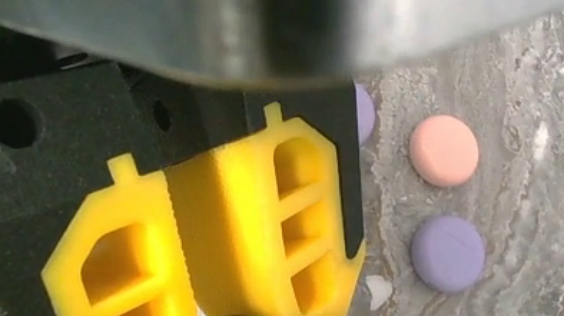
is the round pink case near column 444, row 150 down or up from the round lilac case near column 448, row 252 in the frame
up
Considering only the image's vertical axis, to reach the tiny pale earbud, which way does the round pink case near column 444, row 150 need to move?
down
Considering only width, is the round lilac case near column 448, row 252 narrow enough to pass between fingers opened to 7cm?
Yes.
